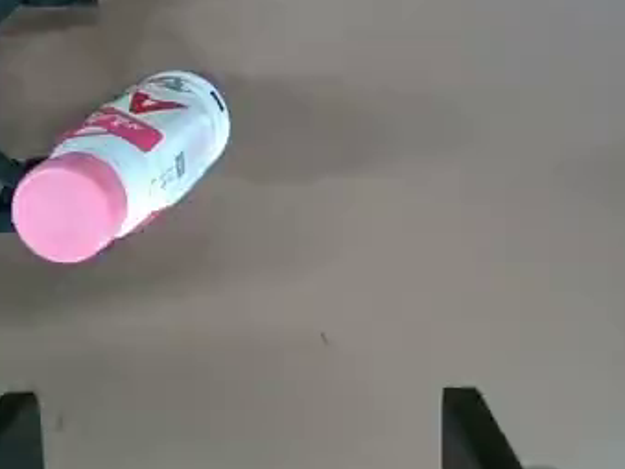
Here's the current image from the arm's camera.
Input: Would pulling the pink cap at (69, 204) to the left bring it closer to the centre of the photo?
Output: no
Input: Imagine wiping the image blank with a sideways stroke beginning at the right border. Does the pink cap at (69, 204) vanish ahead of the centre point?
Output: no
